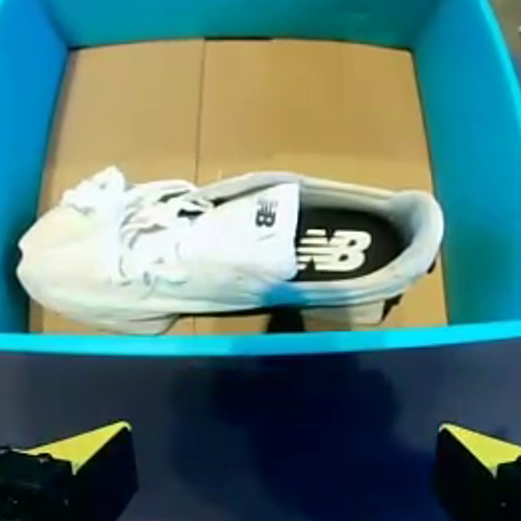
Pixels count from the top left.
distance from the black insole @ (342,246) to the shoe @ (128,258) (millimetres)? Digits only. 142
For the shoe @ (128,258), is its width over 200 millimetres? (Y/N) N
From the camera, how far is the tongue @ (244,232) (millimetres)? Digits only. 217
